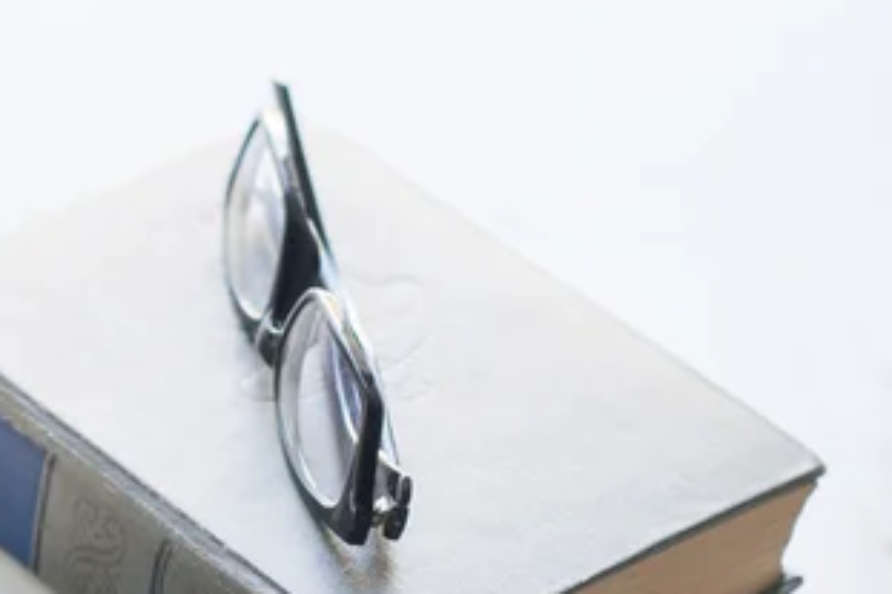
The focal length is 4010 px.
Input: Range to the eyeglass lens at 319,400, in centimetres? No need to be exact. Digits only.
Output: 86
